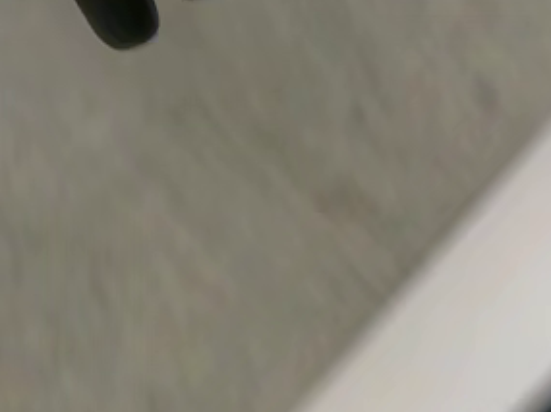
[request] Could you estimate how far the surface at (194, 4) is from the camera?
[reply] 0.670m
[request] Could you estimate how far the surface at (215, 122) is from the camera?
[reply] 0.673m
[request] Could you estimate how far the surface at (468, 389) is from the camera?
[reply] 0.494m
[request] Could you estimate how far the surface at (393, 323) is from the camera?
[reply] 0.676m
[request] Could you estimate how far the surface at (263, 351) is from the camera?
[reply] 0.682m
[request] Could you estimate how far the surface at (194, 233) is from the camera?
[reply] 0.669m
